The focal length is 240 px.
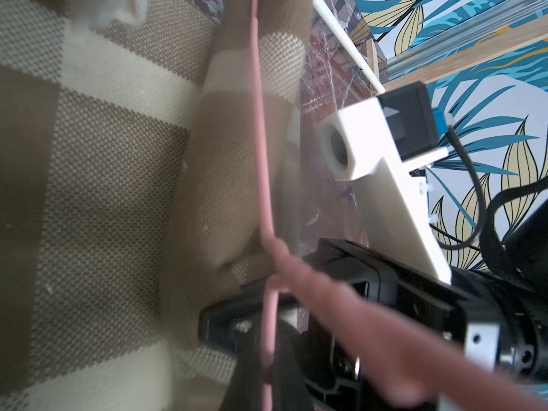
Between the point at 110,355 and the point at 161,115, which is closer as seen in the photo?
the point at 110,355

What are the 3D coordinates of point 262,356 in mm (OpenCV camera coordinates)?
(-4, 45, 75)

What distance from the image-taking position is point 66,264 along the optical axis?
96 millimetres

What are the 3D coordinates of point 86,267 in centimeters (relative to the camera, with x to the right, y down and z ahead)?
(-8.4, 2.6, 10.1)

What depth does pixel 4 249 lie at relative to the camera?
0.08 metres

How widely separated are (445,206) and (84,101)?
688mm

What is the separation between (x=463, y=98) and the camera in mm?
575

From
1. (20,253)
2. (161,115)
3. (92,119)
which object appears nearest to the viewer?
(20,253)

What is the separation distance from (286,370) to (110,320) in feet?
0.29

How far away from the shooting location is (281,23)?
13.1 cm

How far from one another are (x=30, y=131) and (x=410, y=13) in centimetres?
70.1

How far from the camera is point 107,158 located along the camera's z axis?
0.362 feet

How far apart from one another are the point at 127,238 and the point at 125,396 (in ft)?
0.23

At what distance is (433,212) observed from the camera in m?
0.59

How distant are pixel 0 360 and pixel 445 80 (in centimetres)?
81.3

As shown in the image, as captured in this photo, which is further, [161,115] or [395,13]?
[395,13]

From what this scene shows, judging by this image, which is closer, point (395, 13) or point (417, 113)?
point (417, 113)

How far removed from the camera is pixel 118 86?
0.12 metres

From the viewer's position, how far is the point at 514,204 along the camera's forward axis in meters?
0.50

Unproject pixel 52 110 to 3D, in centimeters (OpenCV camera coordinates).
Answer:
(-9.5, -3.8, 9.5)

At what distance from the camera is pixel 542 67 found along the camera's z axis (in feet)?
1.63

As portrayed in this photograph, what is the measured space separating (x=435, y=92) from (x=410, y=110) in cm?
64.9

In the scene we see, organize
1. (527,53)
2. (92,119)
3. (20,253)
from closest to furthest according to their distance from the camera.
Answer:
(20,253) → (92,119) → (527,53)
